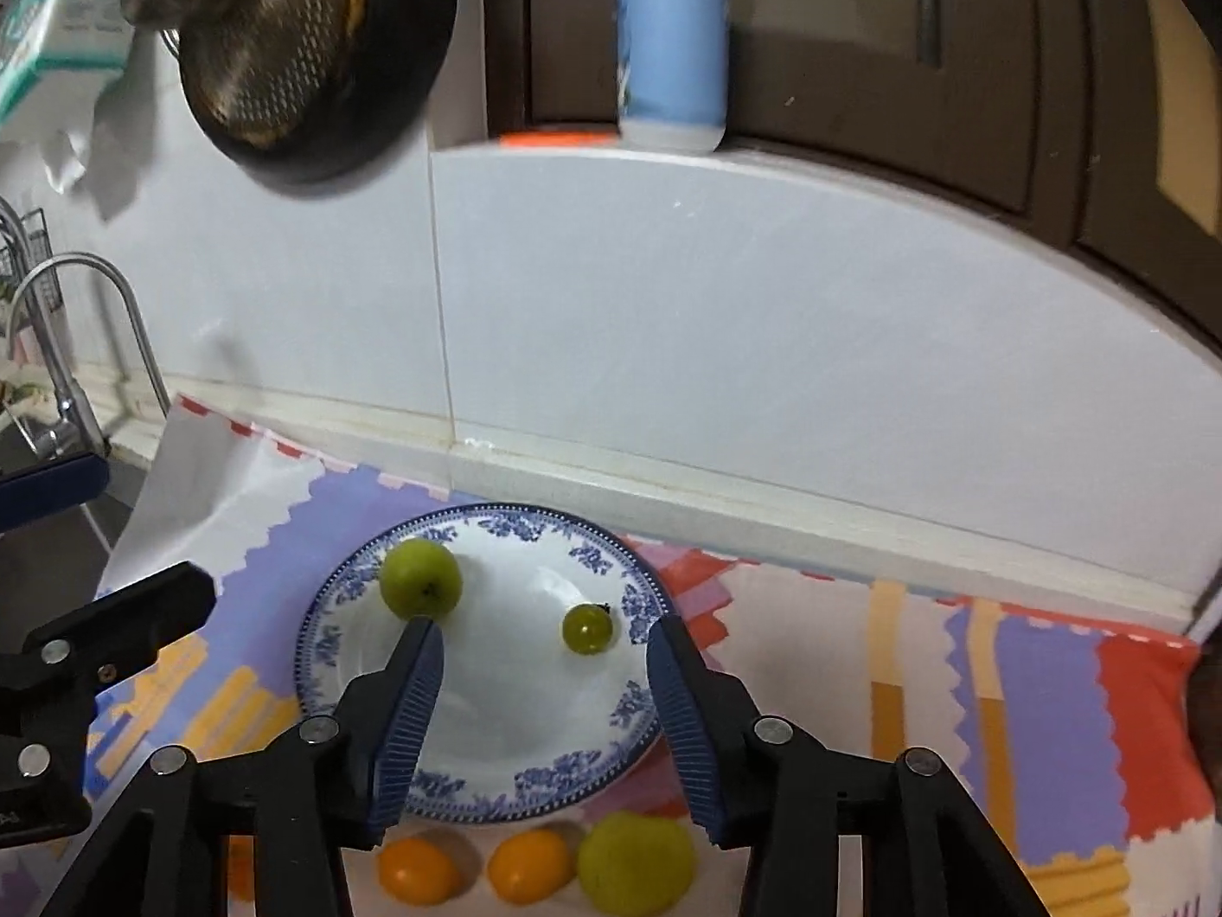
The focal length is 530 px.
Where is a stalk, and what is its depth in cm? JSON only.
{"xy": [587, 630], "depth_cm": 28.0}
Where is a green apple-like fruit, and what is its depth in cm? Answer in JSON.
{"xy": [419, 578], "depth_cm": 28.6}
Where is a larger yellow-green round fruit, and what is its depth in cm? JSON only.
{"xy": [637, 863], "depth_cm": 16.3}
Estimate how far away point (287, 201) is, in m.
0.306
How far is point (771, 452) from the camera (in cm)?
30.3
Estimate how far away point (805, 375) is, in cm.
26.7
